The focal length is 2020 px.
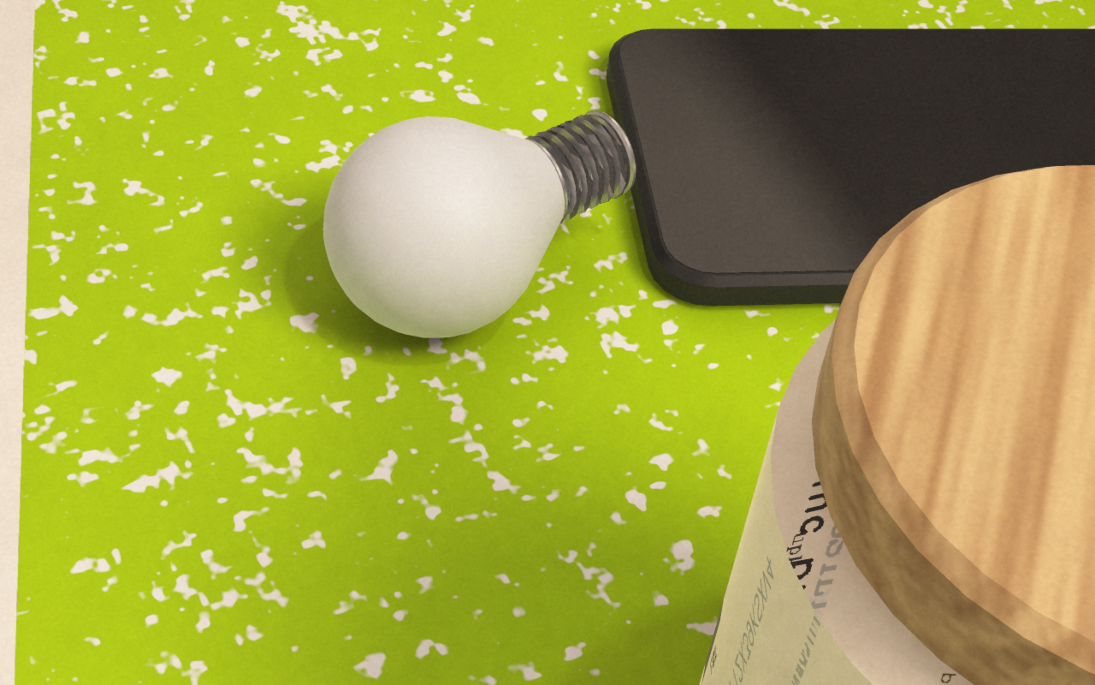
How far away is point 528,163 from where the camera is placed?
35.1 centimetres

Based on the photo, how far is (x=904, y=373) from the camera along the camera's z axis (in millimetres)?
215

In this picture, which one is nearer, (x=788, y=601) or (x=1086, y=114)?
(x=788, y=601)

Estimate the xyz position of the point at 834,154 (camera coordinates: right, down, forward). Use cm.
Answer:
(5.6, -3.7, 39.6)

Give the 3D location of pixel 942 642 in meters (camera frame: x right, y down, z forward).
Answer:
(0.040, 0.030, 0.205)

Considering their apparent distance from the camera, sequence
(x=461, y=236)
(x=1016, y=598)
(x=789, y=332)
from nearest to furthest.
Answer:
(x=1016, y=598) → (x=461, y=236) → (x=789, y=332)

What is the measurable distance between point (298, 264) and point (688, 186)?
0.08 m

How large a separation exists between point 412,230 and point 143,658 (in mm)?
82

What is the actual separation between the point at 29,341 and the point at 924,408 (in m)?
0.19

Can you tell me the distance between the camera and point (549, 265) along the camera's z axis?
1.244ft

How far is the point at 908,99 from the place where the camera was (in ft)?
1.34

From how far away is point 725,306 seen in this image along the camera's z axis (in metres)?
0.38

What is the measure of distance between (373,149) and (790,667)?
5.81 inches

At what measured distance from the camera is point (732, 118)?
15.76 inches

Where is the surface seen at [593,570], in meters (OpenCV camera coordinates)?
(0.008, 0.038, 0.332)

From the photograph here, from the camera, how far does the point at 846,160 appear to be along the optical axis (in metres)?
0.40

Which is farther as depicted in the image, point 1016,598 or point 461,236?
point 461,236

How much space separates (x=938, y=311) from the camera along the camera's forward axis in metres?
0.22

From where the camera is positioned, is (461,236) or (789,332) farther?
(789,332)

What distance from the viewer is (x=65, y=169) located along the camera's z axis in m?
0.38

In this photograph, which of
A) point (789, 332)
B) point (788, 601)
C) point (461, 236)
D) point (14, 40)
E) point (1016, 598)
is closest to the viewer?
point (1016, 598)

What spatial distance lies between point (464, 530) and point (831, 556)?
0.12 meters
